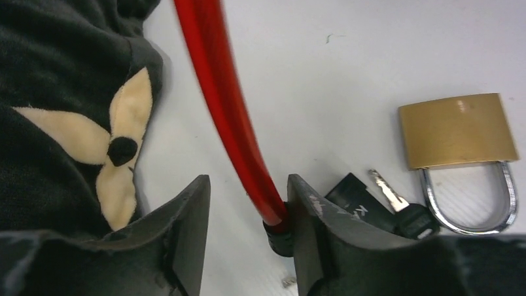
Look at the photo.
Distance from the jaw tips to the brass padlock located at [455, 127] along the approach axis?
Approx. 5.5 centimetres.
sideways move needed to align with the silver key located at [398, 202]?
Just about 11.1 centimetres right.
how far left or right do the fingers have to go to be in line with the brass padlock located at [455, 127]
14.6 centimetres right or so.
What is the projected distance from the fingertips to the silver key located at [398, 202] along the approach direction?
The silver key located at [398, 202] is 1.9 centimetres ahead.
